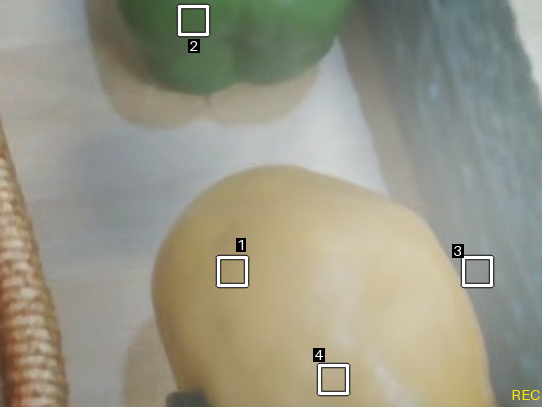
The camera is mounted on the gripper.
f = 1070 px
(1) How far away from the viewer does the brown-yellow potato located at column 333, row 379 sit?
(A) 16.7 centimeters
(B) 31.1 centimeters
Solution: A
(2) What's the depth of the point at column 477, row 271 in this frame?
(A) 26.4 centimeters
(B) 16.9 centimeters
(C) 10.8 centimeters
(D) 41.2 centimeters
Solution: A
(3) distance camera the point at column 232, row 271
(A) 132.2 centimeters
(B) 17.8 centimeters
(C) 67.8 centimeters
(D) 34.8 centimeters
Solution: B
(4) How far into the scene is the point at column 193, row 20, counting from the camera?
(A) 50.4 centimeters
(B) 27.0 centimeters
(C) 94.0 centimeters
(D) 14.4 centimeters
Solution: B
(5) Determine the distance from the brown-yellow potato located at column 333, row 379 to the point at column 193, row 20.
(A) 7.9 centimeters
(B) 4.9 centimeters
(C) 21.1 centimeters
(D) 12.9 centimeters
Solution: D
